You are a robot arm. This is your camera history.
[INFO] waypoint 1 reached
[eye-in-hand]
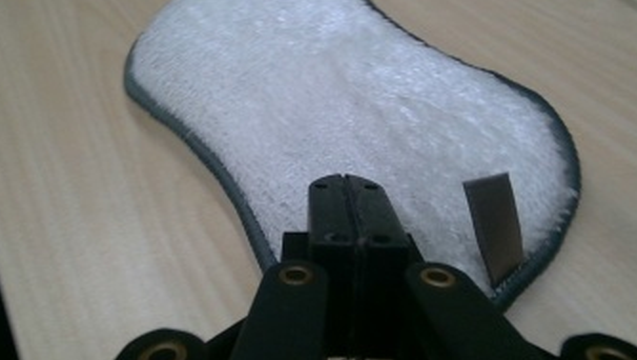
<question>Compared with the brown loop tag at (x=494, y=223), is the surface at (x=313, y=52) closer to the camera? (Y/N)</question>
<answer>N</answer>
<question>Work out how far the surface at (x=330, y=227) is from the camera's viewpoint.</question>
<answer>Close to 8.0 cm.</answer>
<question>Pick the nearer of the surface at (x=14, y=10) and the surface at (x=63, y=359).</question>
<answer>The closer one is the surface at (x=63, y=359).</answer>
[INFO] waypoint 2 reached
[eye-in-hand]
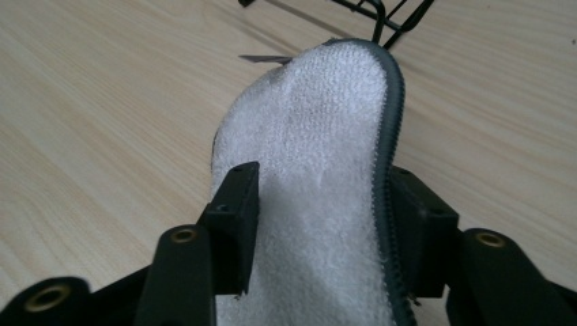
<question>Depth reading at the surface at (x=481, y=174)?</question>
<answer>Looks like 14.7 cm.</answer>
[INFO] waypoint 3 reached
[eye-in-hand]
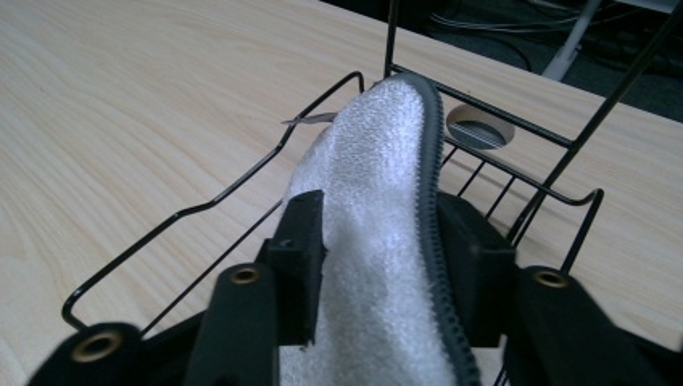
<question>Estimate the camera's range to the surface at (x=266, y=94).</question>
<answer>29.0 cm.</answer>
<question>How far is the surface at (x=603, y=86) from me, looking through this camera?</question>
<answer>The surface at (x=603, y=86) sits about 123.7 cm away.</answer>
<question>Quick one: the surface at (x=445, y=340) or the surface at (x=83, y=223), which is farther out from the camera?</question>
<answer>It would be the surface at (x=83, y=223).</answer>
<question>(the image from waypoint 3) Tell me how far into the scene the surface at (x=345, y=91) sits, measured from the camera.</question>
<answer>Approximately 28.7 cm.</answer>
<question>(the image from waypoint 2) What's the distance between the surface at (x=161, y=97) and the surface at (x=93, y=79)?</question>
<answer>About 5.2 cm.</answer>
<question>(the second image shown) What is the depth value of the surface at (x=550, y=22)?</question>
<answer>Around 19.2 cm.</answer>
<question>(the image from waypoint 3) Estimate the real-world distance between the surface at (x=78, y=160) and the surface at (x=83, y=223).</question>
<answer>Around 6.2 cm.</answer>
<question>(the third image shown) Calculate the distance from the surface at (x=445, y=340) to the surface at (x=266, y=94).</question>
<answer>25.9 cm or so.</answer>
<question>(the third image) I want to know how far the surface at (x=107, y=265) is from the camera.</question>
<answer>The depth is 18.7 cm.</answer>
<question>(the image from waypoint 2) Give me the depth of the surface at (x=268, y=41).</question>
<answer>About 19.6 cm.</answer>
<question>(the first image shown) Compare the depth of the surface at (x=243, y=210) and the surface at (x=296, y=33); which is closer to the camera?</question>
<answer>The surface at (x=243, y=210) is nearer the lens.</answer>
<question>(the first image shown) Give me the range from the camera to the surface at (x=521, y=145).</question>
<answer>The depth is 13.1 cm.</answer>
